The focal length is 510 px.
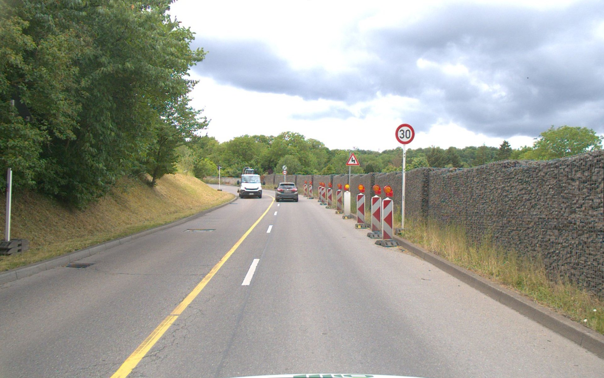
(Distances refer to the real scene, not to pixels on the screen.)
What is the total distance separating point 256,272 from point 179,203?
70.2ft

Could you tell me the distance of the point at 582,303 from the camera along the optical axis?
6.37 metres

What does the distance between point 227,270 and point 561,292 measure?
5.60 meters

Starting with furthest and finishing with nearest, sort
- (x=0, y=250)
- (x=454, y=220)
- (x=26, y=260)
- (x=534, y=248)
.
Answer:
1. (x=454, y=220)
2. (x=0, y=250)
3. (x=26, y=260)
4. (x=534, y=248)

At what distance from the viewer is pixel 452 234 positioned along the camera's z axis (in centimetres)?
1107

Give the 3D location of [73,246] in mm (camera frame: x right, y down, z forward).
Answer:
(-5300, 1304, 11543)

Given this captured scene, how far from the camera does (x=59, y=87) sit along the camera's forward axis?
9.52 metres

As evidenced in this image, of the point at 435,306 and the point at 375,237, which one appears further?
the point at 375,237

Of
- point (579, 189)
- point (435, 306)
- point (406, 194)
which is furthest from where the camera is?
point (406, 194)

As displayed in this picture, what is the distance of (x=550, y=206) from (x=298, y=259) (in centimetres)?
521

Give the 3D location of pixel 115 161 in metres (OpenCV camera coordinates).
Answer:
(-5.54, -0.68, 14.69)

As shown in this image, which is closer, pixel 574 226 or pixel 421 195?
pixel 574 226

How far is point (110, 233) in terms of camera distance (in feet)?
50.2

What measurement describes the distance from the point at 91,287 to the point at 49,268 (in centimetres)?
213

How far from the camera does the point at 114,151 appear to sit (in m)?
16.3

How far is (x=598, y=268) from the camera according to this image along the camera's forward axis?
6.76 meters

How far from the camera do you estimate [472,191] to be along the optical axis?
1151 centimetres

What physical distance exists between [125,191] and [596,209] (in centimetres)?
1782

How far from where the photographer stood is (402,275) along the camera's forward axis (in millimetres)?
9164

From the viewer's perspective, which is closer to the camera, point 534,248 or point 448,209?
point 534,248

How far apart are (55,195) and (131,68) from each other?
18.1 feet

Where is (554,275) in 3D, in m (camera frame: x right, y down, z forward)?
(3.73, 1.28, 7.65)

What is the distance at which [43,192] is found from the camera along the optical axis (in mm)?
14799
